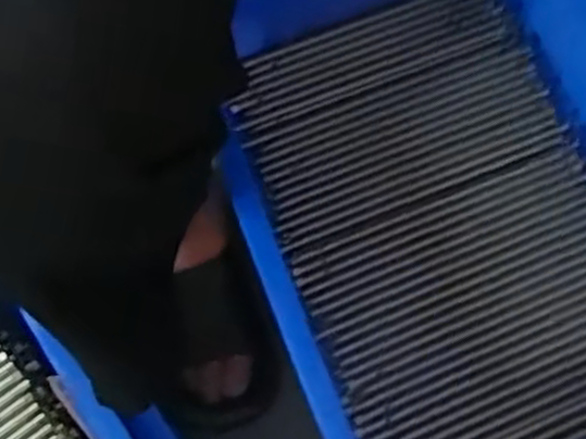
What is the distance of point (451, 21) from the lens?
0.678m

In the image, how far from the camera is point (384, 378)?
62.1 centimetres

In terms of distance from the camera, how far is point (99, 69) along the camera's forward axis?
0.374m

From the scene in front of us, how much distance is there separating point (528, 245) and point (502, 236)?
0.83 inches

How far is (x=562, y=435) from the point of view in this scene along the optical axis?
1.914 ft

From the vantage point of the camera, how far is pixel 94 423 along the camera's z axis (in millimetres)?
538

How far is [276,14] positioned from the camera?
0.615m

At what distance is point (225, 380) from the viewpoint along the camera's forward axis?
2.196ft

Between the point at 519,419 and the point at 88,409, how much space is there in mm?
294

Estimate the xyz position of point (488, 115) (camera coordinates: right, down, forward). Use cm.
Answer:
(16.3, -8.7, 67.3)

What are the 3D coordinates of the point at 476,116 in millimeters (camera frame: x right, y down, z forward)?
(153, -86, 674)

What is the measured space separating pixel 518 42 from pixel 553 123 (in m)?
0.074

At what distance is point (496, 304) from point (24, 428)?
344mm

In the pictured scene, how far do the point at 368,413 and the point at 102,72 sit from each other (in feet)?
1.121

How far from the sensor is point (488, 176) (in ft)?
2.175

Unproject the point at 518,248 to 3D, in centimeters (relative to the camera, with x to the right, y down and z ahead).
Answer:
(17.7, 2.1, 64.9)

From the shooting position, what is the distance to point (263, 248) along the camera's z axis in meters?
0.552
